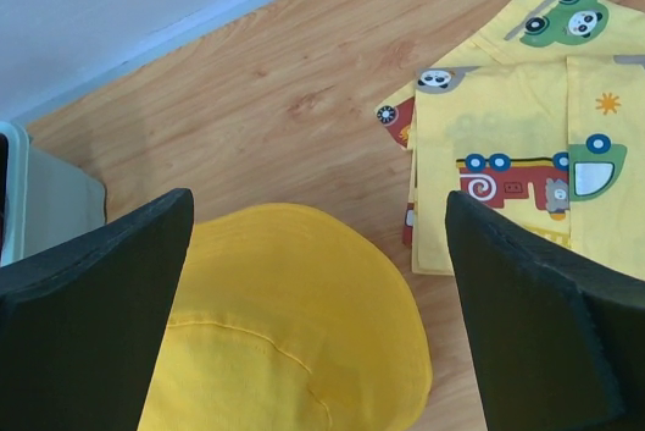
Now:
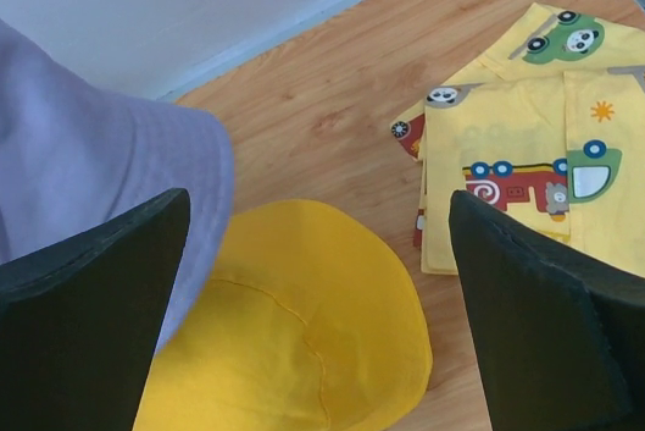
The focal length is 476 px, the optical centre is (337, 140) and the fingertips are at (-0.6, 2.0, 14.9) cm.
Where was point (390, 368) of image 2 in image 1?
[392, 394]
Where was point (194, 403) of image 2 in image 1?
out of view
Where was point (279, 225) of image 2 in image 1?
[265, 235]
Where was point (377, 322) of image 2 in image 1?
[379, 347]
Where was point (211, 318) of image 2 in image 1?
[195, 370]
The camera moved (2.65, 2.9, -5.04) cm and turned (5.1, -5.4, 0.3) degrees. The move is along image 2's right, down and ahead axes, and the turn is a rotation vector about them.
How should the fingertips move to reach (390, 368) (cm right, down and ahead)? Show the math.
Same point in image 1: (392, 394)
Lens distortion: small
Without the rotation = (392, 394) rotated by (-5.1, 5.4, -0.3) degrees = (444, 456)
Disparity in y = 456 - 368 = 88 px
Pixels from centre = 456 - 140 = 316 px
Depth = (focal length × move down - pixels from centre × move ahead) / disparity = (476 × 2.9 - 316 × (-5.04)) / 88 = (1380.4 - (-1592.64)) / 88 = 2973.04 / 88 = 33.8 cm
Right of the camera = (x - centre x) × depth / focal length = (390 - 337) × 33.8 / 476 = 3.8 cm
Down from the camera = (y - centre y) × depth / focal length = (368 - 140) × 33.8 / 476 = 16.2 cm
From the fingertips = (right, down, depth) - fingertips = (3.8, 16.2, 33.8) - (-0.6, 2.0, 14.9) = (4.4, 14.2, 18.9) cm
Would the fingertips close on that exact spot? no
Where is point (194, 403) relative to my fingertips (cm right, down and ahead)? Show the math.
Same point in image 1: out of view, so can't triangulate
Depth by eye ≈ 25.5 cm
Right of the camera ≈ -7.8 cm
Down from the camera ≈ 14.2 cm
From the fingertips = (right, down, depth) - fingertips = (-7.8, 14.2, 25.5) - (-0.6, 2.0, 14.9) = (-7.2, 12.2, 10.6) cm
Would the fingertips close on that exact spot? no
